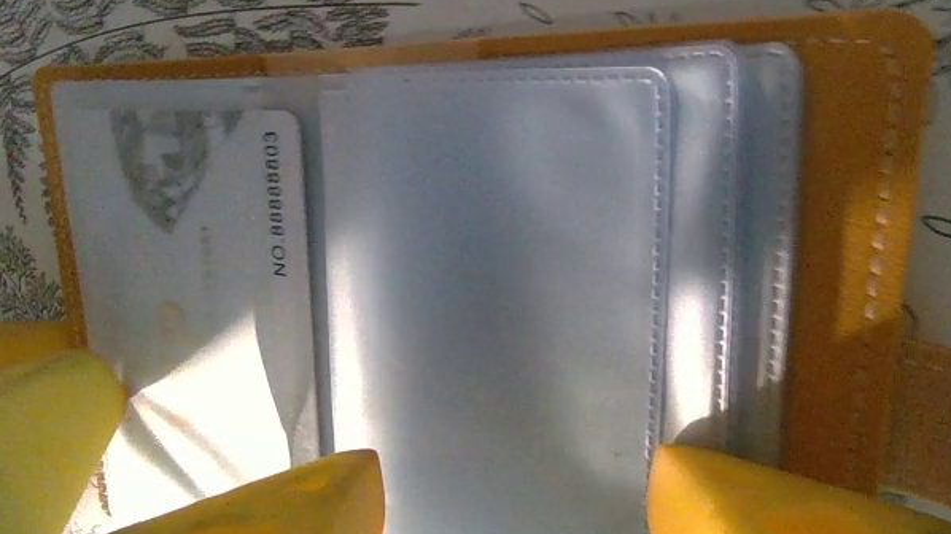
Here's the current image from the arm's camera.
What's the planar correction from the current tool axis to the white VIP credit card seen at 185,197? You'd move 2.4 inches to the left and 1.2 inches up.
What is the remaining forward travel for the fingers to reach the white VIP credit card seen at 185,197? Approx. 1.5 inches.
